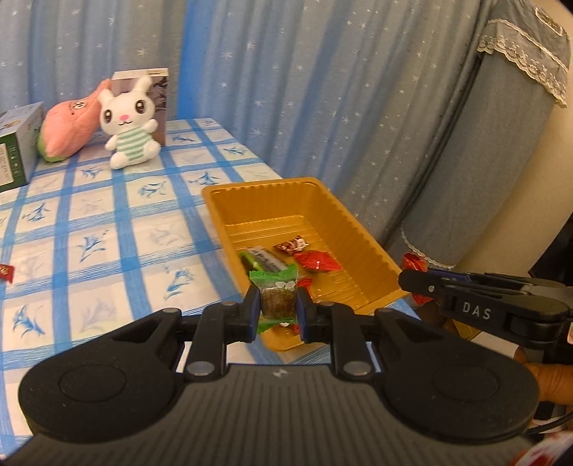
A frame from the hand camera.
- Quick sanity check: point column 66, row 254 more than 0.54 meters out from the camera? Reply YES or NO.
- NO.
